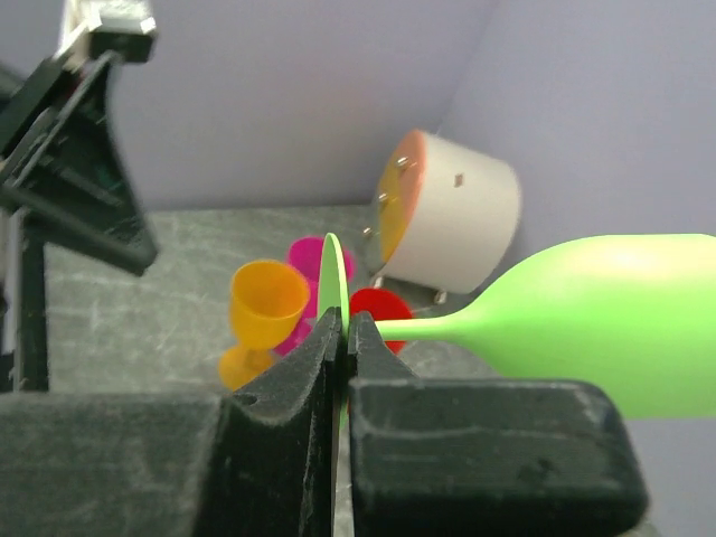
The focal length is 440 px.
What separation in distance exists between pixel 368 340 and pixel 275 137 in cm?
70.8

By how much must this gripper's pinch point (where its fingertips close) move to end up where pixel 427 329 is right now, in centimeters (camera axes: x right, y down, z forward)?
(2.7, 0.8, 2.3)

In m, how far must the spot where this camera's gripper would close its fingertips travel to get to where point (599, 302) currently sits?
0.089

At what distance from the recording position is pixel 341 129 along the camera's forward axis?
0.810m

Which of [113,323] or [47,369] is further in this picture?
[113,323]

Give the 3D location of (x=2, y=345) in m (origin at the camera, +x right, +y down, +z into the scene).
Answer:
(-0.419, 0.092, 0.502)

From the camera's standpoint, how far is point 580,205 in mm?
681

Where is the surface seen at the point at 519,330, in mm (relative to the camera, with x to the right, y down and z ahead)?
(58, 25, 167)

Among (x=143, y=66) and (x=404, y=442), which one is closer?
(x=404, y=442)

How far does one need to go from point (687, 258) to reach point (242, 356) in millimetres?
531

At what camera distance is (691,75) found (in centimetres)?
53.8

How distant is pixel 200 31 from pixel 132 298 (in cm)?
37.4

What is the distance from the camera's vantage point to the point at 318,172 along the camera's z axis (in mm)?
865

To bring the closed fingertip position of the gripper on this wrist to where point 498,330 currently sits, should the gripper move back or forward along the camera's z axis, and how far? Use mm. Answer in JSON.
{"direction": "forward", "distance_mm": 21}

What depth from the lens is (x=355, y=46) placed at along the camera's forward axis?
0.700 meters

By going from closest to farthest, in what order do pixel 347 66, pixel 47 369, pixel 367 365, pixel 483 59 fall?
1. pixel 367 365
2. pixel 47 369
3. pixel 347 66
4. pixel 483 59

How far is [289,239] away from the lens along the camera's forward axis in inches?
31.10

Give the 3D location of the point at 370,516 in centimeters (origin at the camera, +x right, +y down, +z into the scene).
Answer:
(0.0, 1.6, 2.9)

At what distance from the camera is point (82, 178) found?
25.1 cm

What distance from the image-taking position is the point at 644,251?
6.75 inches

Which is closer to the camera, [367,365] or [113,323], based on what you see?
[367,365]

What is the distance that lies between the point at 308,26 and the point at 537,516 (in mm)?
724

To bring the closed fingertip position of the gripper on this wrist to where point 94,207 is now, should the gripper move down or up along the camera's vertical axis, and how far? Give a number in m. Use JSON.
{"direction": "up", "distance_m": 0.051}

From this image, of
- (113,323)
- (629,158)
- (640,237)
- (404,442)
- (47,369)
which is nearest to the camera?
(404,442)

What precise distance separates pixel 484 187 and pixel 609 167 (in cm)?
18.0

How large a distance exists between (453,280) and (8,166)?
23.39 inches

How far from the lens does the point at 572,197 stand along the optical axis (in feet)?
2.267
